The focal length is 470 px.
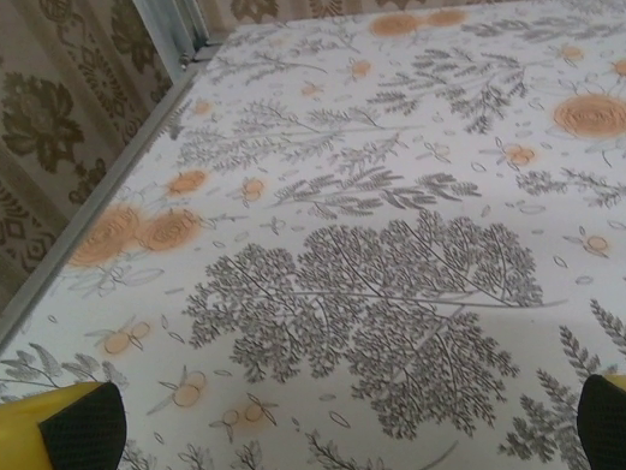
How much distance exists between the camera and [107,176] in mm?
374

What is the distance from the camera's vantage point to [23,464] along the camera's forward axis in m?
0.070

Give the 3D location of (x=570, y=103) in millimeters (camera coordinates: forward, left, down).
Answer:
(258, -148, -75)

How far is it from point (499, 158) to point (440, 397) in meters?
0.135

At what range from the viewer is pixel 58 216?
1.172 feet

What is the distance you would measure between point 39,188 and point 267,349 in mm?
240

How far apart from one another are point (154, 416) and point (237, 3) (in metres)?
0.389

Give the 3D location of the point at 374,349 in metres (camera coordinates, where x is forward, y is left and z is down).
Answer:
(0.186, -0.025, 0.045)

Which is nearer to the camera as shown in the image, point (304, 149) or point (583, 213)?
point (583, 213)

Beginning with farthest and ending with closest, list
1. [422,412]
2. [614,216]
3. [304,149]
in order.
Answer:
[304,149], [614,216], [422,412]

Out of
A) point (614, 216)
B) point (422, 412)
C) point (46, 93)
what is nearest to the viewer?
point (422, 412)

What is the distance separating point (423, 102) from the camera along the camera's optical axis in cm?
28.9

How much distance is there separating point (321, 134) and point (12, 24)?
0.720 ft

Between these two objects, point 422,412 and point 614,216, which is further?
point 614,216

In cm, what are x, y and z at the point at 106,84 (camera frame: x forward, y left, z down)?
(39.8, 17.2, -12.5)

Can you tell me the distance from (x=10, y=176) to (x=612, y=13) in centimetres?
42.8

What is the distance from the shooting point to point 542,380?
0.162 m

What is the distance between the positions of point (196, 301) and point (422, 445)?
0.120 m

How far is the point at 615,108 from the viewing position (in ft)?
0.811

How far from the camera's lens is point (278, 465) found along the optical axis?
16.5 centimetres

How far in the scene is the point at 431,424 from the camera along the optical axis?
6.35 inches

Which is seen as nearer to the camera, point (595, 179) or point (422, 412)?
point (422, 412)

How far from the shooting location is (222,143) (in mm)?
306
